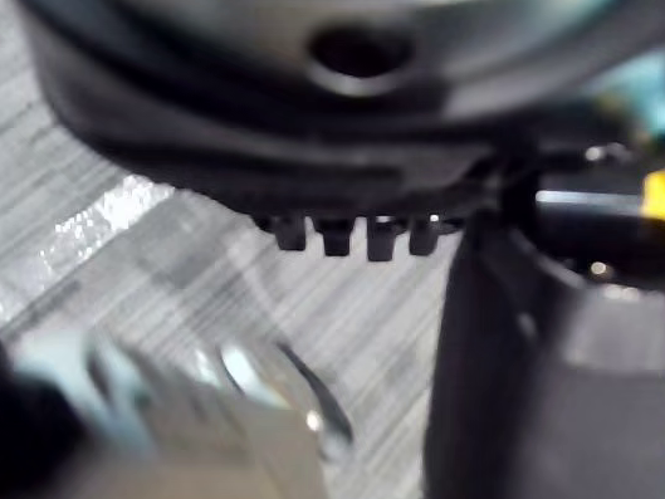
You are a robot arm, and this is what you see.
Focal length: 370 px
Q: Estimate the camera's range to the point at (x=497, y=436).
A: 4.7 centimetres
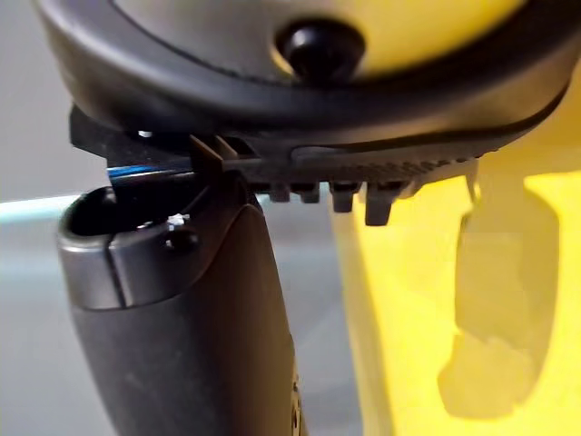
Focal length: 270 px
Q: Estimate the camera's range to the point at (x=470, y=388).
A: 13.5 centimetres
